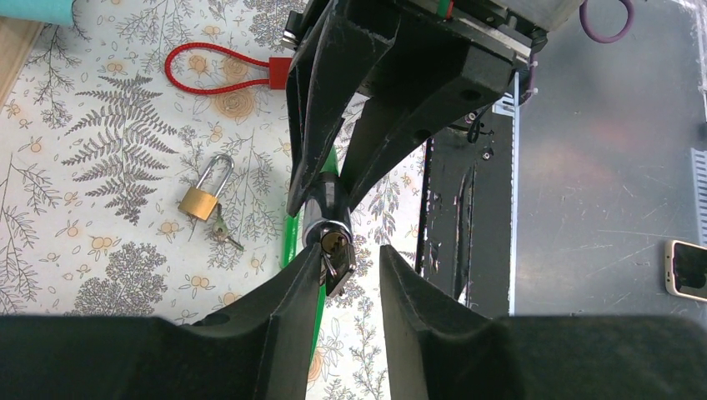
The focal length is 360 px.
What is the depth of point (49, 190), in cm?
33.2
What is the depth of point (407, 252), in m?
0.417
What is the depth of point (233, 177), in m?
0.380
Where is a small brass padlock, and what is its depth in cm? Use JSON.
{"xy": [198, 204], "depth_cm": 35.2}
